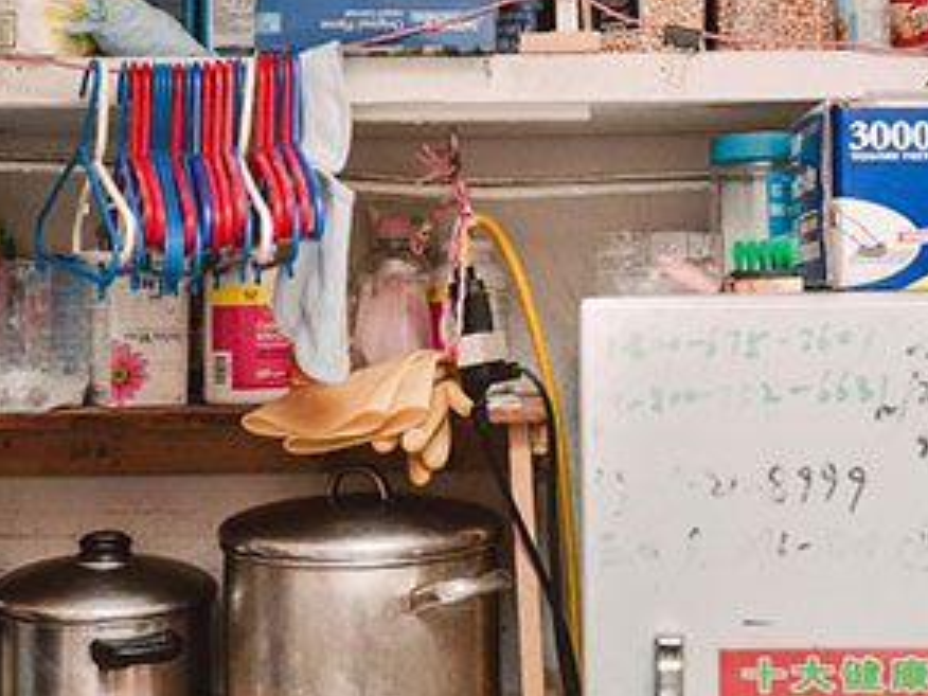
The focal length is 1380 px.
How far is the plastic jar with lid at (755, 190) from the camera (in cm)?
166.9
